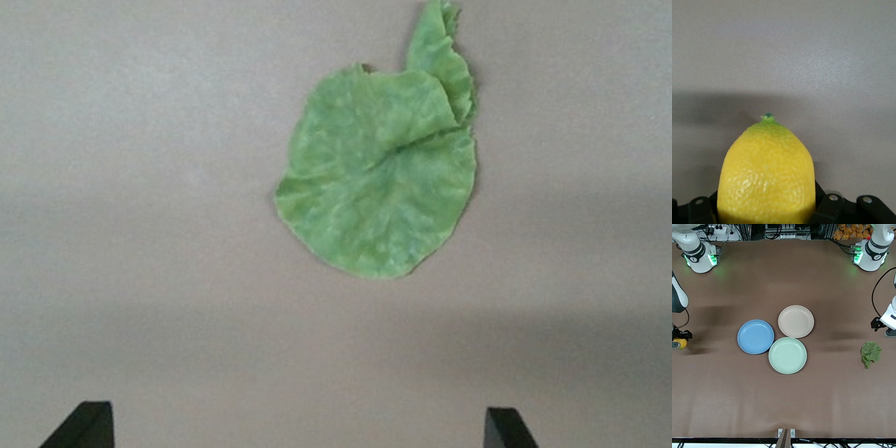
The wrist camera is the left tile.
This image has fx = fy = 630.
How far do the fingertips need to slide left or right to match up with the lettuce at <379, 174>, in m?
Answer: Probably 0.031 m right.
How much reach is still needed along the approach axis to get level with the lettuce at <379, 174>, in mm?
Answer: About 185 mm along the axis.
